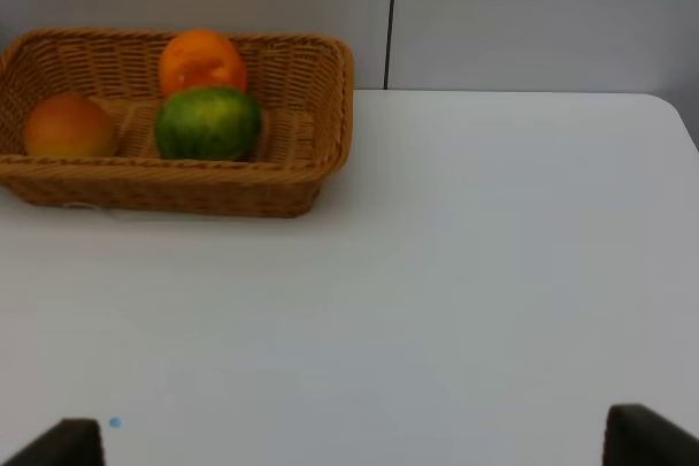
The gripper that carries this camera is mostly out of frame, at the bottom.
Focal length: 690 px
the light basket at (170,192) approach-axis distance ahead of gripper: 39.7 cm.
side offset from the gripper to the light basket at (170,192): Left by 12.2 cm.
